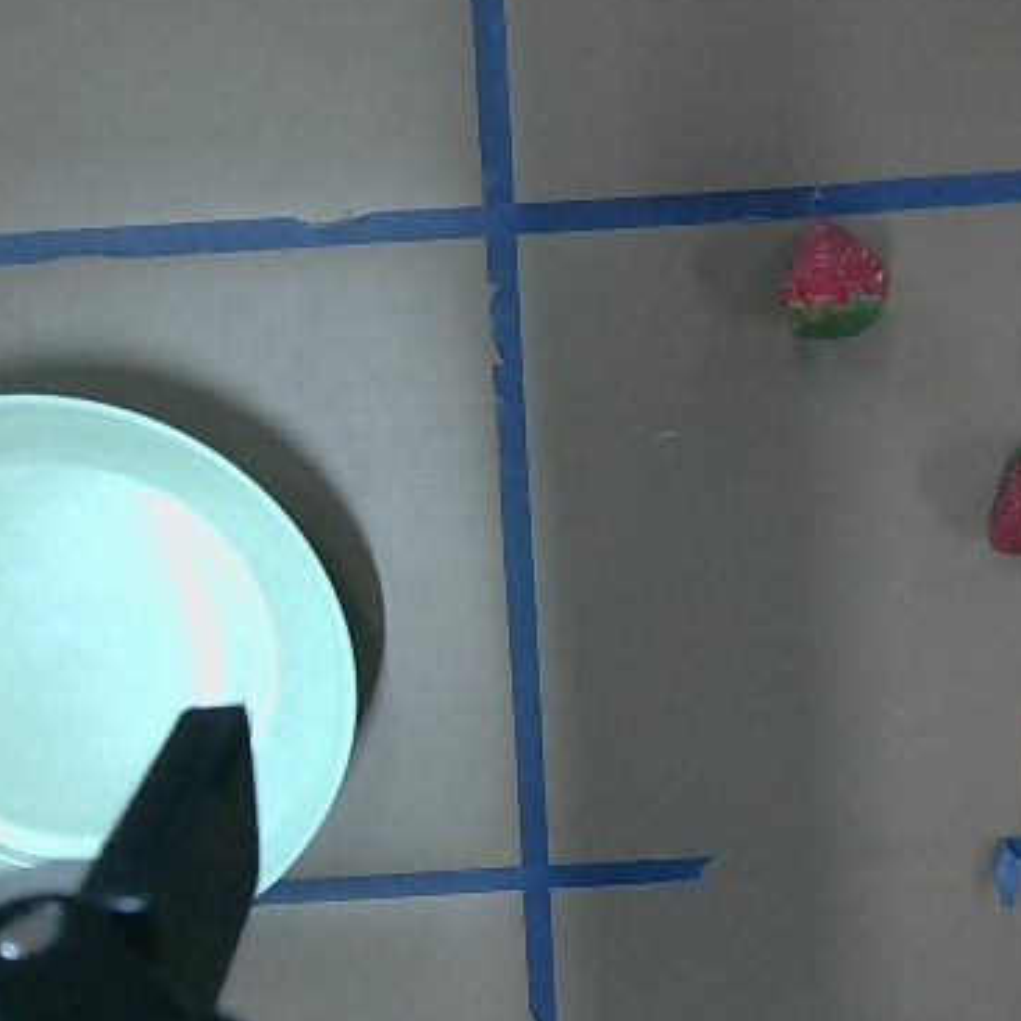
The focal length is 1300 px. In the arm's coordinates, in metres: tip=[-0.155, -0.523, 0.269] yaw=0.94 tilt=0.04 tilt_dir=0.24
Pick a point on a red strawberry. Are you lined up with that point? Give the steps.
Red strawberry: pixel (838, 285)
Going straight down, the gripper lands at: (577, 352)
Error right in the image: about 0.077 m
Error up in the image: about 0.023 m
Image right, in the arm's axes = (cos(yaw), sin(yaw)) = (cos(0.94), sin(0.94)) = (0.590, 0.808)
Image up, in the arm's axes = (-sin(yaw), cos(yaw)) = (-0.808, 0.590)
Move = error right * image right + error up * image up = 0.077 * (0.590, 0.808) + 0.023 * (-0.808, 0.590) = (0.027, 0.076) m
Target = tip + move = (-0.155, -0.523) + (0.027, 0.076) = (-0.128, -0.447) m
Distance to move = sqrt(0.027^2 + 0.076^2) = 0.081 m
Lined up (within 0.02 m)? 0.081 >= 0.02, so no
